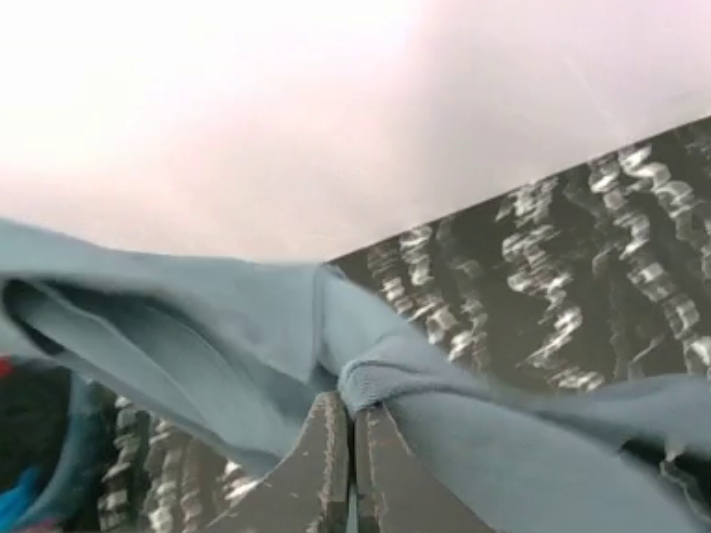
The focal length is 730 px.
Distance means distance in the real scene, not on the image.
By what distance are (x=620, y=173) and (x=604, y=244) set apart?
10.0cm

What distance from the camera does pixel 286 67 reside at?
704mm

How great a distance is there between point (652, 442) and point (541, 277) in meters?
0.214

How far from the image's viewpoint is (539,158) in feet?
2.676

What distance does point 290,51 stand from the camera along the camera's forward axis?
692mm

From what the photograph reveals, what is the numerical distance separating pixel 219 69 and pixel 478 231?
0.325 meters

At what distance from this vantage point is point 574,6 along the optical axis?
693 mm

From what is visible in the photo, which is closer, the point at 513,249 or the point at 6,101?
the point at 6,101

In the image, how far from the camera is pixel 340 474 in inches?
3.98

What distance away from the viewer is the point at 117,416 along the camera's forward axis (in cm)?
85.8

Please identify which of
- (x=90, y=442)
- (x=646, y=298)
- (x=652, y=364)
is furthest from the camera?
(x=90, y=442)

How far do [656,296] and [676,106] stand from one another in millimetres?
238

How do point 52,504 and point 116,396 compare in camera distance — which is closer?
point 52,504

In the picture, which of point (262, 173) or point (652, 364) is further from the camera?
point (262, 173)

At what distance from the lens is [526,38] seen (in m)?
0.710

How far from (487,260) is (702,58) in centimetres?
29.6

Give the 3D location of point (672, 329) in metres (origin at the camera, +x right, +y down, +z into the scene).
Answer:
(0.284, 0.057, 0.643)

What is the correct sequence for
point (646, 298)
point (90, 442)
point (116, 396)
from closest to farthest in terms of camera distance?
1. point (646, 298)
2. point (90, 442)
3. point (116, 396)

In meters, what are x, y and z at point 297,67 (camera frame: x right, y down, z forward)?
(-0.054, -0.187, 0.705)

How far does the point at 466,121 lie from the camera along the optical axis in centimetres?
77.0

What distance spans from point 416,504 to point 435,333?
2.181 feet

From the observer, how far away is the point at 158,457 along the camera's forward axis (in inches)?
31.06

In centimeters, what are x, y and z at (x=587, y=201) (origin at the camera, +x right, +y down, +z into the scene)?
(24.9, -6.9, 78.3)
